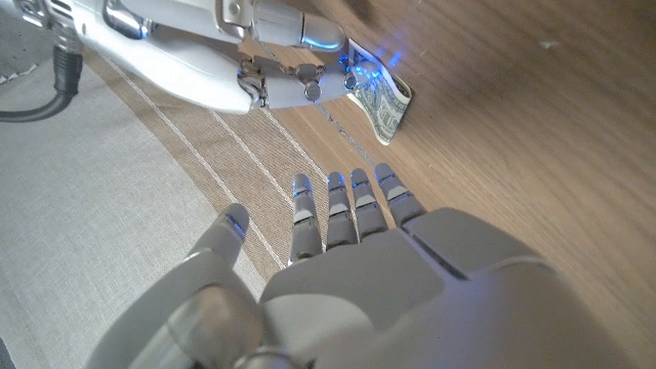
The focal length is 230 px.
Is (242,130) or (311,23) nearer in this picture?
(311,23)

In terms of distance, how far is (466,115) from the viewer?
15.6cm

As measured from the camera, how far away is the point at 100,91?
685mm

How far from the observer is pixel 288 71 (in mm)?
175

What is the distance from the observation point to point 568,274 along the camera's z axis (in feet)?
0.567

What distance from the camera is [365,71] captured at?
18.5 cm

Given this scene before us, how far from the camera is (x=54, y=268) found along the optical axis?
0.579 m

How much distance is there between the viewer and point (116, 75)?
2.282 ft

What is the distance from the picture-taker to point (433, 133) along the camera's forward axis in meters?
0.193

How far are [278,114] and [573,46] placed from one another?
0.563m

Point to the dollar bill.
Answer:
(388, 106)

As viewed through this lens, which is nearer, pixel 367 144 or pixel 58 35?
pixel 58 35

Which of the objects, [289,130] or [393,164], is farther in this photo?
[289,130]

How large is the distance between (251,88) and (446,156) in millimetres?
165

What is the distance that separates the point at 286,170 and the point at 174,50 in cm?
47.6

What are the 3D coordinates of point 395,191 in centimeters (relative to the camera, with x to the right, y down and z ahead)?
(4.0, 0.1, 12.7)

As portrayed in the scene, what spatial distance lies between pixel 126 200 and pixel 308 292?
2.476 ft

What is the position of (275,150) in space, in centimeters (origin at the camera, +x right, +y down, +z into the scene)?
(-13.1, -10.0, 62.9)
